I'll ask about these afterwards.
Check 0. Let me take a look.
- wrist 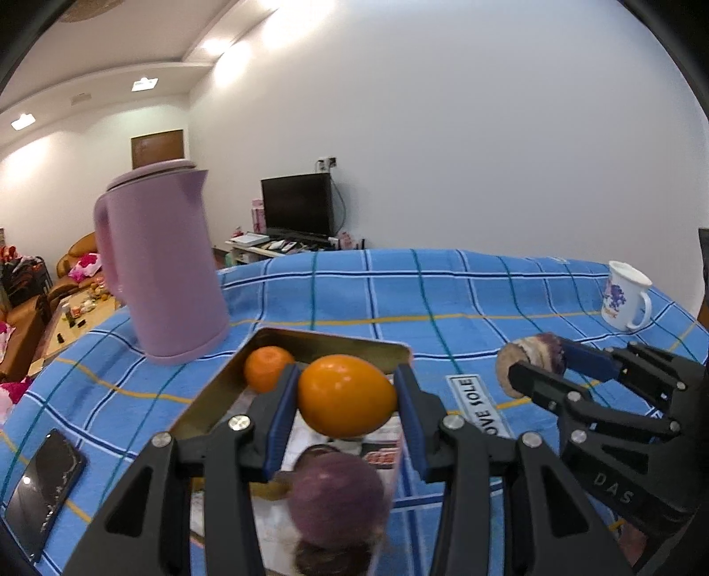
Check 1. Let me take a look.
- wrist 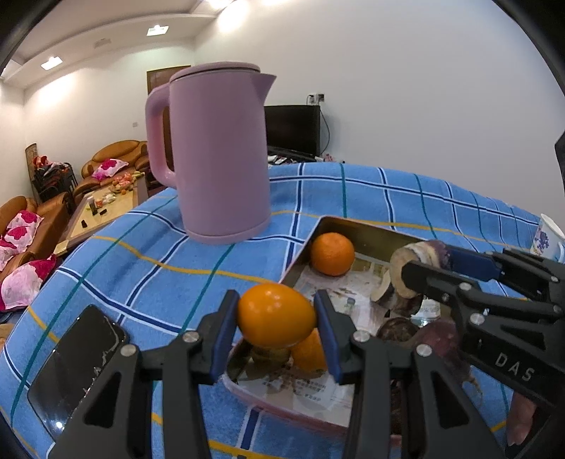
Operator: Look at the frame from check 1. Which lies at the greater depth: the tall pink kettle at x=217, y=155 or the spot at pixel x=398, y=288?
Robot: the tall pink kettle at x=217, y=155
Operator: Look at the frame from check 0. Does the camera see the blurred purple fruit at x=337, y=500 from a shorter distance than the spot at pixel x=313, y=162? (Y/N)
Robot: Y
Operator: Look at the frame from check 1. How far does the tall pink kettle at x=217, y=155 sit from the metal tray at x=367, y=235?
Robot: 191mm
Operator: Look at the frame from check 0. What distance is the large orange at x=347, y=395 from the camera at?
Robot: 94mm
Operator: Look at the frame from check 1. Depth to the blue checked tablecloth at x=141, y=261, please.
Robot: 233mm
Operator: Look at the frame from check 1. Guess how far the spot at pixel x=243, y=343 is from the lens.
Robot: 124mm
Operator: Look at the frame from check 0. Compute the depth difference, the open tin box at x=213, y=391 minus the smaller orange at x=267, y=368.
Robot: -31mm
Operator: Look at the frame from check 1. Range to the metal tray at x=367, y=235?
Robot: 228mm
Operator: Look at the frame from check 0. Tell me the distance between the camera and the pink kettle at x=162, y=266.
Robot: 236mm
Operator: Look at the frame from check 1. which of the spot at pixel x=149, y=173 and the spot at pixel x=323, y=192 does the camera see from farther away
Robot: the spot at pixel x=149, y=173
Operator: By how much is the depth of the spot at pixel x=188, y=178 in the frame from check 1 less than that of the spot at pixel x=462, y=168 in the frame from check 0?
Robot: 953mm
